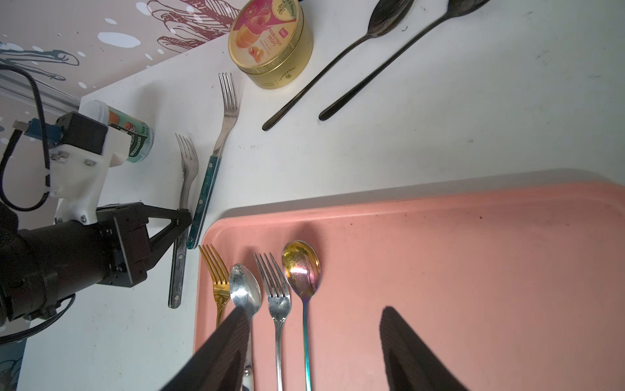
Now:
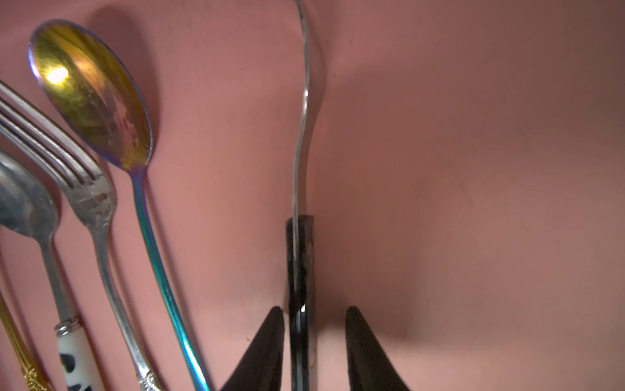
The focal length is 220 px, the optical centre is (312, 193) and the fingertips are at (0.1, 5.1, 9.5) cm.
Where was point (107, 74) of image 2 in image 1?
[310, 261]
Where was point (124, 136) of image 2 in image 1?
[307, 284]
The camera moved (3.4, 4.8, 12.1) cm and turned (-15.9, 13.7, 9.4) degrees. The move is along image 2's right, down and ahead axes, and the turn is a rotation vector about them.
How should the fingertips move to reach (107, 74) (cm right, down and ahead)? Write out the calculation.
Same point in image 1: (310, 261)
Lens distortion: small
Without the rotation = (310, 261) rotated by (15.9, -13.7, -9.4) degrees = (264, 203)
Disparity in x = 264 − 107 = 157 px
Pixels from centre = 264 − 312 = -48 px
Depth = (focal length × move right − pixels from centre × move ahead) / disparity = (220 × 3.4 − (-48) × 12.1) / 157 = (748 − (-580.8)) / 157 = 1328.8 / 157 = 8.5 cm
Right of the camera ≈ -7.9 cm
Down from the camera ≈ -4.3 cm
Offset = (right, down, depth) − fingertips = (-7.9, -4.3, 8.5) − (0.1, 5.1, 9.5) = (-8.0, -9.4, -1.0) cm
Between the fingers? no
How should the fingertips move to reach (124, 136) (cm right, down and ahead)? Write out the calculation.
Same point in image 1: (307, 284)
Lens distortion: small
Without the rotation = (307, 284) rotated by (15.9, -13.7, -9.4) degrees = (265, 224)
Disparity in x = 265 − 124 = 141 px
Pixels from centre = 265 − 312 = -47 px
Depth = (focal length × move right − pixels from centre × move ahead) / disparity = (220 × 3.4 − (-47) × 12.1) / 141 = (748 − (-568.7)) / 141 = 1316.7 / 141 = 9.3 cm
Right of the camera = (x − centre x) × depth / focal length = (124 − 312) × 9.3 / 220 = -7.9 cm
Down from the camera = (y − centre y) × depth / focal length = (136 − 193) × 9.3 / 220 = -2.4 cm
Offset = (right, down, depth) − fingertips = (-7.9, -2.4, 9.3) − (0.1, 5.1, 9.5) = (-8.0, -7.5, -0.2) cm
Between the fingers? no
